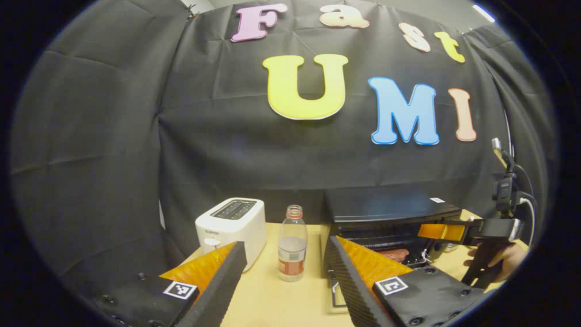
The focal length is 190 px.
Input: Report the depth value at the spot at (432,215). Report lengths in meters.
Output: Roughly 0.315 m.
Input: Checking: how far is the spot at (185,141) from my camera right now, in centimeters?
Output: Roughly 68.9 cm.
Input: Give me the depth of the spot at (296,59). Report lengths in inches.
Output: Roughly 26.2 in.
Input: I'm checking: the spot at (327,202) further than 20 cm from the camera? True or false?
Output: True.
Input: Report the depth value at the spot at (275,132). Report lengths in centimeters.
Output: Roughly 68.2 cm.
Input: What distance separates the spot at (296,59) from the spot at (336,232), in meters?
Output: Roughly 0.731 m.
